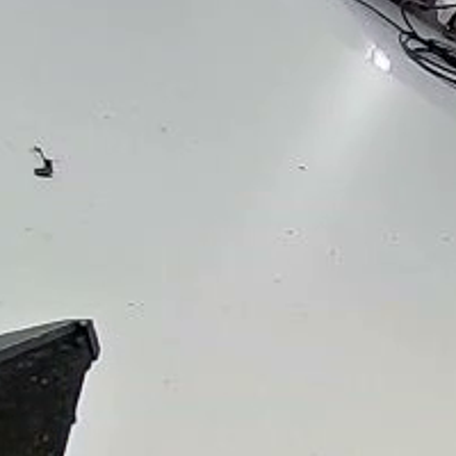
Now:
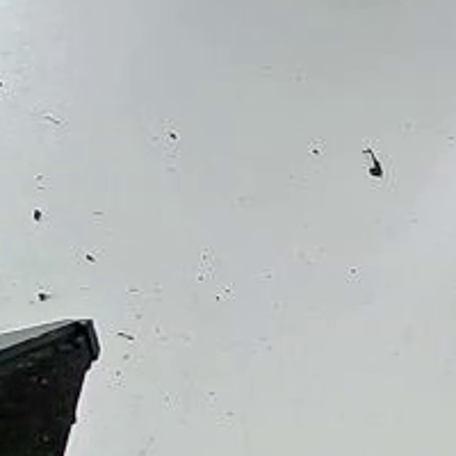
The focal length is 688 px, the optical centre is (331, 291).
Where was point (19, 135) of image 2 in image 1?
out of view
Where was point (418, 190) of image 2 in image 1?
[108, 189]
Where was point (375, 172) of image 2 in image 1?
[52, 172]
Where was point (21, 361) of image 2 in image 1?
on the gripper
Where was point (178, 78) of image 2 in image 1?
out of view
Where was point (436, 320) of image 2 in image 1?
hidden
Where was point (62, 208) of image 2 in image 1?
out of view
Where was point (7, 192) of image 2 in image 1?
out of view
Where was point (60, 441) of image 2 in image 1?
on the gripper
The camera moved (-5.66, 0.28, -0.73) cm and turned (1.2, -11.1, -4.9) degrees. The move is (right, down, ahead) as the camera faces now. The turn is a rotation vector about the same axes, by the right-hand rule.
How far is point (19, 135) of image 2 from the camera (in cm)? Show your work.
In image 1: out of view, so can't triangulate
Depth by eye: about 16.7 cm
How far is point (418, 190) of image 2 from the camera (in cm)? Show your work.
In image 1: (108, 189)
Lens distortion: small
With the camera's turn undone = (108, 189) rotated by (-1.2, 11.1, 4.9) degrees = (257, 195)
Shift in x = 257 - 418 = -161 px
Pixels from centre = 257 - 331 = -74 px
Depth = (focal length * move right - pixels from centre * move ahead) / shift = (688 * (-5.66) - (-74) * (-0.73)) / (-161) = (-3894.08 - 54.02) / (-161) = -3948.1 / (-161) = 24.5 cm
